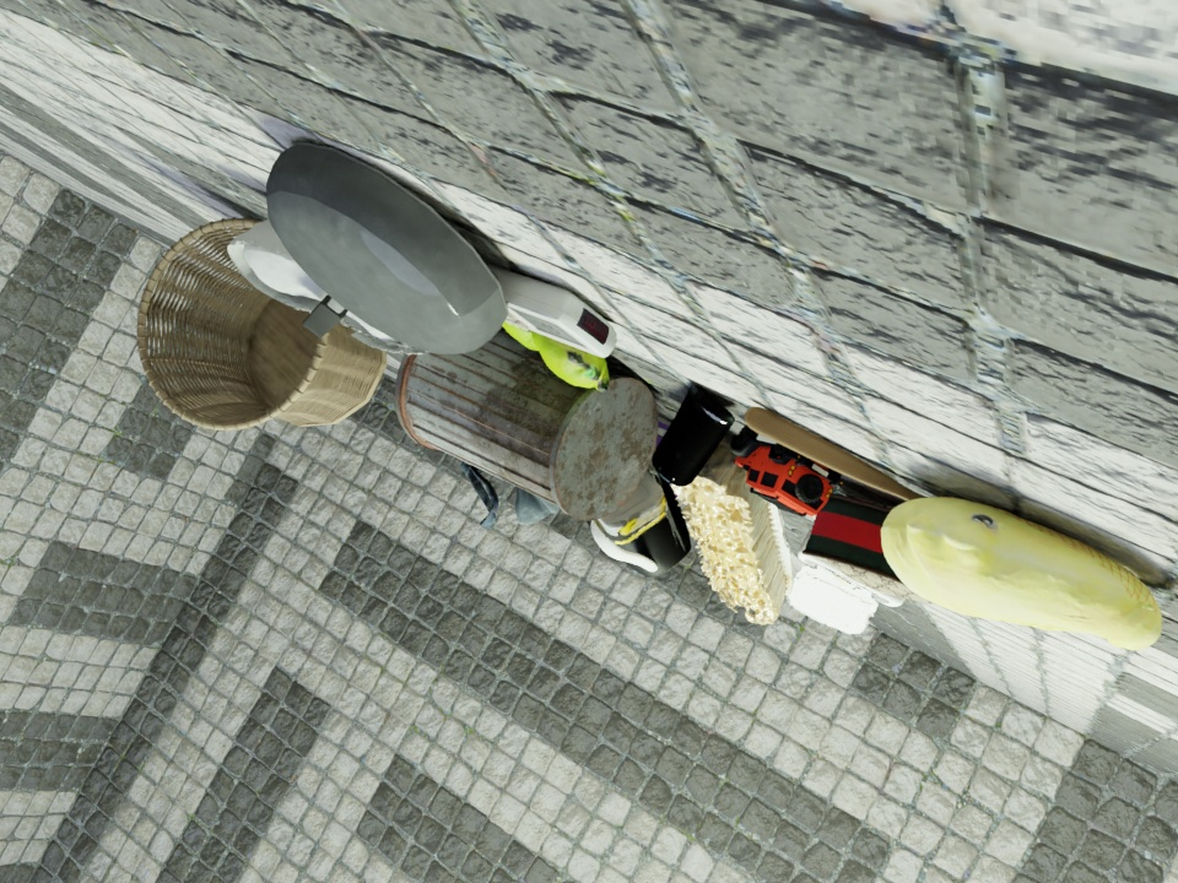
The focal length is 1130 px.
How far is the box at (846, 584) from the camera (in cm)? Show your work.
Edge pixels: (796, 554), (903, 602)
Actual span across the view ~ 11.4 cm
Span in pixels = sqrt((903 - 796)**2 + (602 - 554)**2) = 117 px
Distance = focal length * actual span / span in pixels = 1130 * 11.4 / 117 = 110.1 cm
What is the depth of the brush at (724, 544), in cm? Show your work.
Edge pixels: (713, 454), (772, 623)
Actual span across the view ~ 16.6 cm
Span in pixels = sqrt((772 - 713)**2 + (623 - 454)**2) = 179 px
Distance = focal length * actual span / span in pixels = 1130 * 16.6 / 179 = 104.8 cm
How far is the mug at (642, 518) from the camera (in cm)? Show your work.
Edge pixels: (600, 550), (672, 489)
Actual span across the view ~ 8.8 cm
Span in pixels = sqrt((672 - 600)**2 + (550 - 489)**2) = 94 px
Distance = focal length * actual span / span in pixels = 1130 * 8.8 / 94 = 105.8 cm
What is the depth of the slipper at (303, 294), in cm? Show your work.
Edge pixels: (254, 224), (402, 355)
Actual span across the view ~ 16.9 cm
Span in pixels = sqrt((402 - 254)**2 + (355 - 224)**2) = 198 px
Distance = focal length * actual span / span in pixels = 1130 * 16.9 / 198 = 96.4 cm
